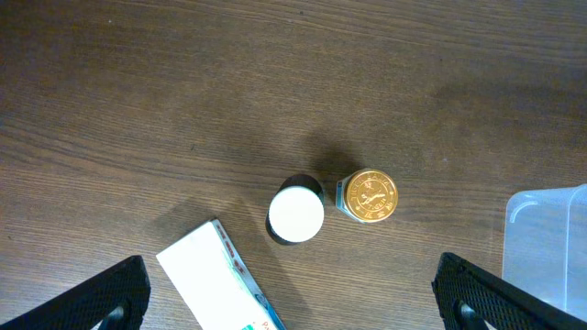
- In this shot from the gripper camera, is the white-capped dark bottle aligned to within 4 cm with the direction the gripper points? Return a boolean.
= true
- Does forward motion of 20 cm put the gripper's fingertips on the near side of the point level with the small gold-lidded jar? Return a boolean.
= false
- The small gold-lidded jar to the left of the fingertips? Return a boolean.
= false
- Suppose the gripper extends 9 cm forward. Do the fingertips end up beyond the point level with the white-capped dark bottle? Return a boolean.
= true
